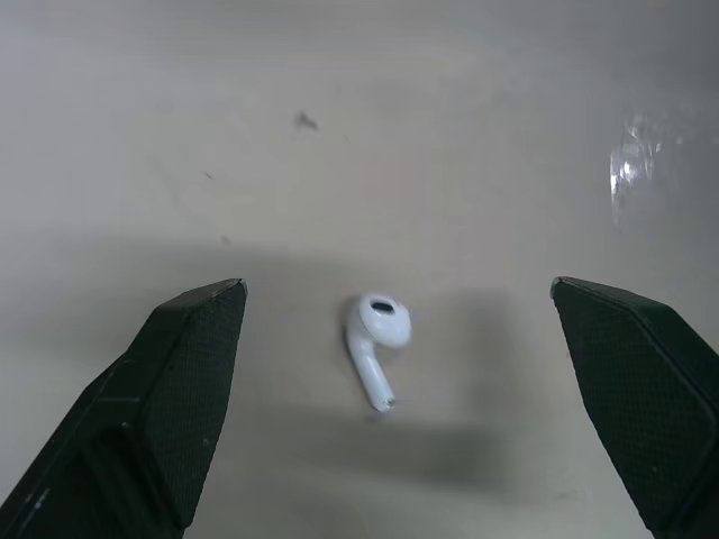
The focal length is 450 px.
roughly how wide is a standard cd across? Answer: about 12 cm
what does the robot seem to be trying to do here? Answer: pick up the small item
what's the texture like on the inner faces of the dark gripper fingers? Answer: fine grid-like texture
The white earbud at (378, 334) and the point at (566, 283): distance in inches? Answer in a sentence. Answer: A straight line from the white earbud at (378, 334) to the point at (566, 283) would be 1.9 in long.
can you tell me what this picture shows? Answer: a white earbud lies on a pale, slightly marked surface between two dark gripper fingers.
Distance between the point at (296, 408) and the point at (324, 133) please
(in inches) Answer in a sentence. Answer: Going straight from the point at (296, 408) to the point at (324, 133) covers 3.5 in.
